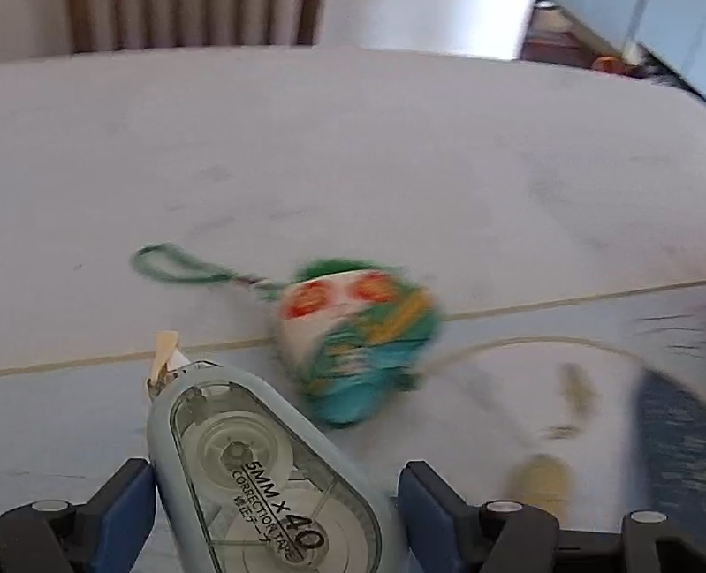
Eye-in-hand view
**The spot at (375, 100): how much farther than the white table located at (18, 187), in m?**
0.134

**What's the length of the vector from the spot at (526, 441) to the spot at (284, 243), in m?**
0.168

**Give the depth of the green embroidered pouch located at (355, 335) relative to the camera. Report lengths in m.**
0.274

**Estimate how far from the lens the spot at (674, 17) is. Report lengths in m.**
2.280

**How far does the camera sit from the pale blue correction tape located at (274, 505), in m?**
0.136

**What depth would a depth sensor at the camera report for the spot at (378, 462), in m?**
0.279

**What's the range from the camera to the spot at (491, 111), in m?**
0.519

